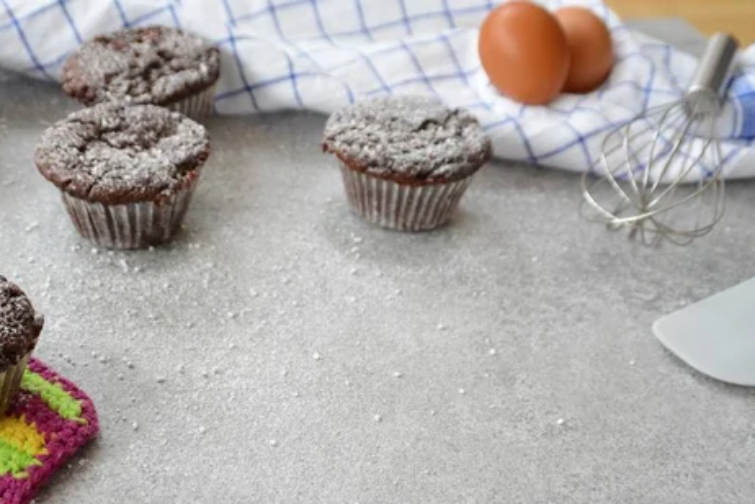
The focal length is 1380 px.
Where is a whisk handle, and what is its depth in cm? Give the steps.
Position in the image: (711, 74)
Opposite edges: (696, 112), (728, 35)
Apparent size = √((728 - 696)² + (112 - 35)²) = 83 px
Real size ≈ 4.3 cm
Depth = focal length × real size / apparent size = 1380 × 4.3 / 83 = 71.5 cm
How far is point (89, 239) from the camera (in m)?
0.669
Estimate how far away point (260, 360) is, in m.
0.610
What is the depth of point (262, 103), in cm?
77.6
